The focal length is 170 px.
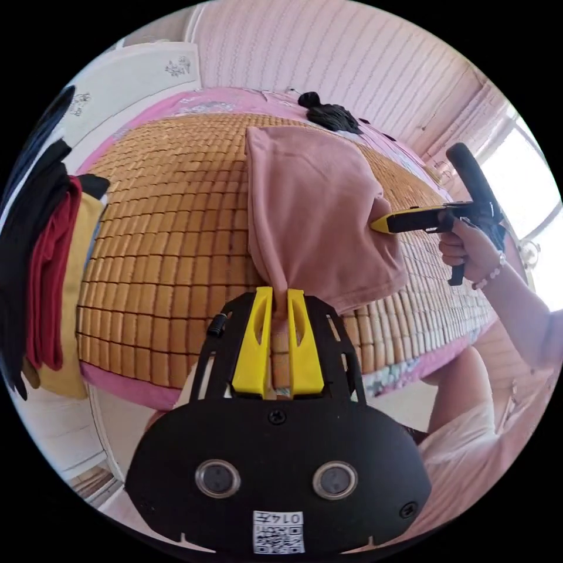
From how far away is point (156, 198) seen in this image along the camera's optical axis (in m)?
0.23

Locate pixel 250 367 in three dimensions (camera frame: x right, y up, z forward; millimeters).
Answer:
(-15, -35, 67)

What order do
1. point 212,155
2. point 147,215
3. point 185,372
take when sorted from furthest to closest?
point 212,155 > point 147,215 > point 185,372

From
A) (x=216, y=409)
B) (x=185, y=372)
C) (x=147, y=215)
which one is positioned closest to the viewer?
(x=216, y=409)

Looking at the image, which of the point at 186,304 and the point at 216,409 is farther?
the point at 186,304

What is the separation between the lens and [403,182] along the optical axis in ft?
1.76

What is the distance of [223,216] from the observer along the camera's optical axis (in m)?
0.24

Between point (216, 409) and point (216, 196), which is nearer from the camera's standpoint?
point (216, 409)

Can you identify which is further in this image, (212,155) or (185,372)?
(212,155)

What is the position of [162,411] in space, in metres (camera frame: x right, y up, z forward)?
(-0.167, -0.172, 0.151)

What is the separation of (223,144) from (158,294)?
1.359 feet

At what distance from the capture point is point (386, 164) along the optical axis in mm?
565

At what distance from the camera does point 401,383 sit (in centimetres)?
22.1

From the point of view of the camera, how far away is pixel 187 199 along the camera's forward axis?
239 millimetres

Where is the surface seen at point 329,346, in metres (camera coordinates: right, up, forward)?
(0.023, -0.030, 0.077)

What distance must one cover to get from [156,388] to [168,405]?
30 millimetres

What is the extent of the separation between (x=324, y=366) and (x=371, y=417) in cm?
3.0

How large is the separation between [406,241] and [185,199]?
483mm

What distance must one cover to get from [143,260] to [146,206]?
119mm

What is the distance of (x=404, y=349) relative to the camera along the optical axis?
23.3 centimetres

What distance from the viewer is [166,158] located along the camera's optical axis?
272 mm

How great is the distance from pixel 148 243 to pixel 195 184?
0.15 meters

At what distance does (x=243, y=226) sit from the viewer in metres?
0.24
